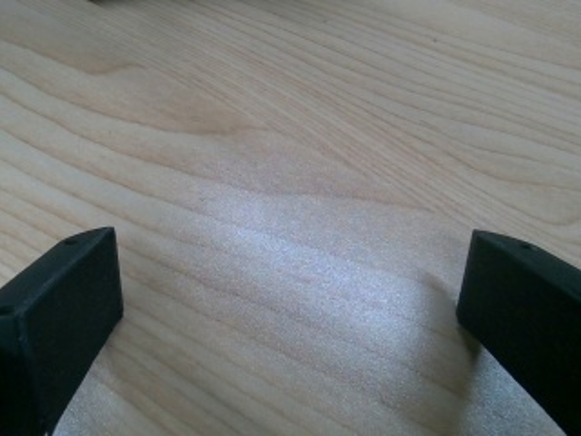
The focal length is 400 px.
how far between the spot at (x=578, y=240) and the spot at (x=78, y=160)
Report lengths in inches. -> ~7.2 inches.
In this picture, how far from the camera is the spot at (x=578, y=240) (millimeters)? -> ~144 millimeters.
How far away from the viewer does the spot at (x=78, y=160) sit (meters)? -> ~0.146 meters.
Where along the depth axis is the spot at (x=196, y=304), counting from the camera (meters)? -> ~0.123 meters.
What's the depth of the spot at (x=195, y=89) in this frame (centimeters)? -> ~16.6 centimeters.
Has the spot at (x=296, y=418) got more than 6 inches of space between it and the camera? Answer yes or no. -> No.
